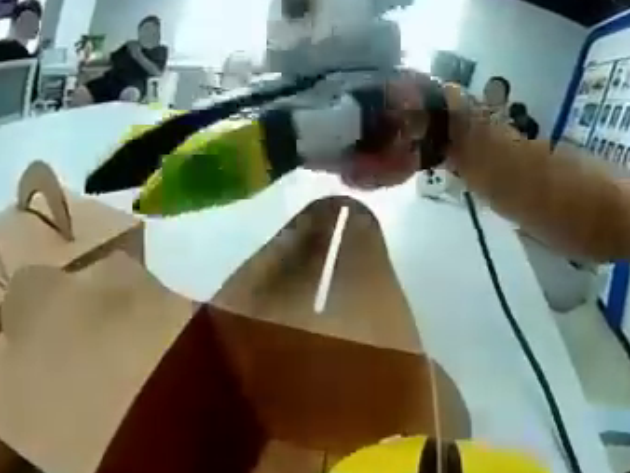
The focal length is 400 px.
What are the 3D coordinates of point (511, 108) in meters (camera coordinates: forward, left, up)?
(3.371, -1.858, 1.305)

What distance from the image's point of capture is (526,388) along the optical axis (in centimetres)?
25.2

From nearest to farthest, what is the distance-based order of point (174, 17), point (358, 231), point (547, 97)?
point (358, 231)
point (547, 97)
point (174, 17)

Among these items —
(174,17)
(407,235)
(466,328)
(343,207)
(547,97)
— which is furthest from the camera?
(174,17)

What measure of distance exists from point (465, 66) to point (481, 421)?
4.25 metres

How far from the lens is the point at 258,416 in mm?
172

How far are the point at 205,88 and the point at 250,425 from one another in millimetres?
4374

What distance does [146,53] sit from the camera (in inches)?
109.11

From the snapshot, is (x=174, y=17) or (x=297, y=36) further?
(x=174, y=17)

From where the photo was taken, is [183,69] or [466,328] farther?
[183,69]

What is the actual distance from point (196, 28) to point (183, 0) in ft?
1.52

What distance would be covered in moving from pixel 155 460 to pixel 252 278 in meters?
0.08

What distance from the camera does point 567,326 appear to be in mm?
1660

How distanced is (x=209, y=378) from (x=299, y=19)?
177 millimetres

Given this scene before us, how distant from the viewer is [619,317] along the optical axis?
1629mm

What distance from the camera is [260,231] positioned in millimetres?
426

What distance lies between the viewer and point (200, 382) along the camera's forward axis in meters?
0.15

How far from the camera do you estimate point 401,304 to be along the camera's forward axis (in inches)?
6.25

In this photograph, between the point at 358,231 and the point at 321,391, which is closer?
the point at 321,391

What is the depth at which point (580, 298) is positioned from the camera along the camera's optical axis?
43.81 inches

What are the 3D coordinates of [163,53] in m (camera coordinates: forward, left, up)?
(2.860, 1.364, 1.489)

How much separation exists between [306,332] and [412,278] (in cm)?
26.2

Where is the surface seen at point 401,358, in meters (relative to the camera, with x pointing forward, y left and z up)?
(0.144, -0.032, -0.047)
